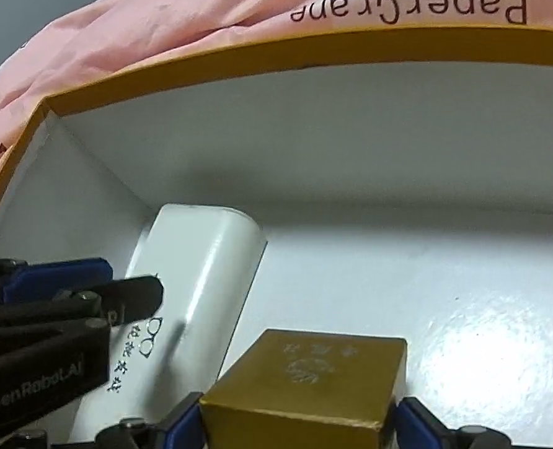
Q: How much distance separates the camera from the surface at (x=59, y=71), in millimeters?
A: 409 mm.
Q: So how far away from us is the surface at (x=9, y=18) in this picture, in millimeters?
A: 1173 mm.
Q: How far away from the viewer does the surface at (x=159, y=20) sit, in millimeters?
A: 380 mm.
Q: How far back from the lens is the surface at (x=306, y=196), in millimeters?
A: 260 mm.
Q: Tell me the distance from the camera to the surface at (x=92, y=170). Give it in millimeters.
A: 268 mm.
Q: How far does the camera sit from the surface at (x=469, y=148), in millimeters?
A: 193 mm.
